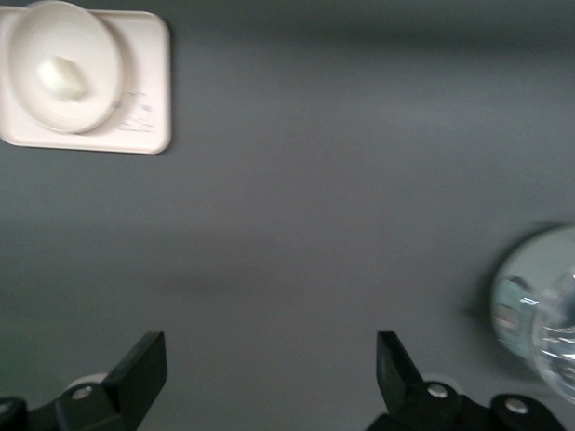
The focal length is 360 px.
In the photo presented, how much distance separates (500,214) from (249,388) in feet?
1.796

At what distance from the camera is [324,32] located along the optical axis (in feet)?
1.824

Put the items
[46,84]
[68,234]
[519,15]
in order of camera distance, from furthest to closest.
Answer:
[68,234] > [46,84] > [519,15]

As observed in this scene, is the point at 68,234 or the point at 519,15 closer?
the point at 519,15

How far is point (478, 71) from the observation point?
1.795ft

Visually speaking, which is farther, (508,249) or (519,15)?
(508,249)

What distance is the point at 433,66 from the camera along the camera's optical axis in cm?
55.2

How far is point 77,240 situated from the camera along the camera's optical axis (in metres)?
0.659

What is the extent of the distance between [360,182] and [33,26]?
58.4cm

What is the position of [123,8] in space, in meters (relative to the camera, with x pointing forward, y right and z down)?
(0.575, -0.264, -0.332)

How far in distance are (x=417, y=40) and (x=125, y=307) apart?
68.4cm

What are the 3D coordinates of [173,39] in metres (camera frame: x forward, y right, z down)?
(0.577, -0.184, -0.283)

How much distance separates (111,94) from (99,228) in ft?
0.777

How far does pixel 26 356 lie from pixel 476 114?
0.945m

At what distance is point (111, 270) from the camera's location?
0.665m

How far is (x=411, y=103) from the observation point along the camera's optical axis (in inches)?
22.23

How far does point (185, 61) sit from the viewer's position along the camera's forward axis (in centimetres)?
58.2

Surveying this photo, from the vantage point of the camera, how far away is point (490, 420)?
0.098 metres

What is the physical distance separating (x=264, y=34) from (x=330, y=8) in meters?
0.108

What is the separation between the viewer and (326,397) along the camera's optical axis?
678 millimetres

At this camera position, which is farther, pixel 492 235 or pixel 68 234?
pixel 68 234

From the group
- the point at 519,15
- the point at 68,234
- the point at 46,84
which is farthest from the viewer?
the point at 68,234

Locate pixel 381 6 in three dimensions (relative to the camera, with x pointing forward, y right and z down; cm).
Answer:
(54.3, 14.2, -31.6)
